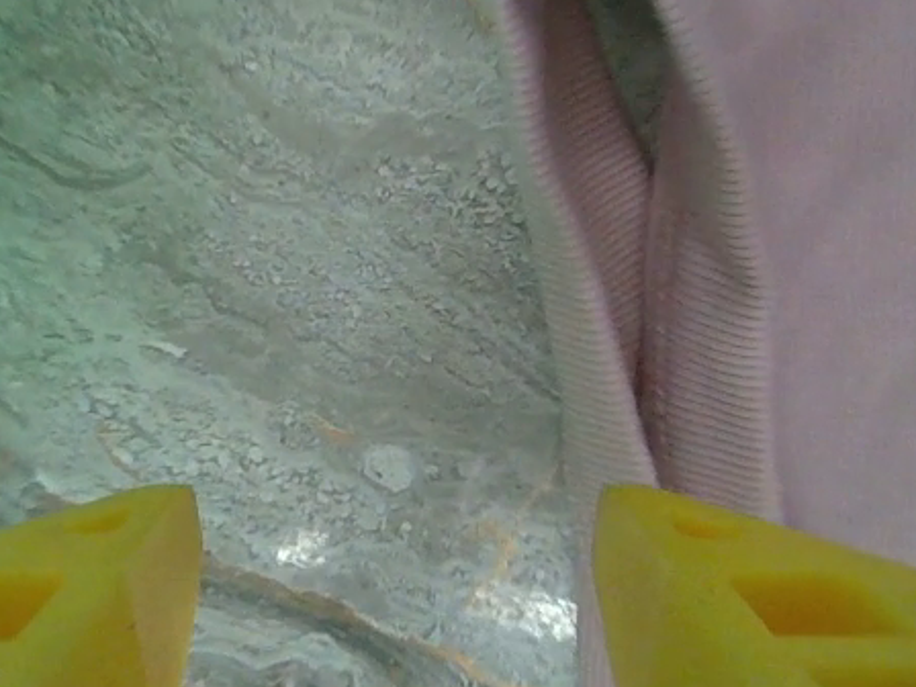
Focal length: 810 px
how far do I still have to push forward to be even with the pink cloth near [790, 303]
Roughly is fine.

0.05 m more.

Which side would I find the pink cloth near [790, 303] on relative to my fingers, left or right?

Right, I think.

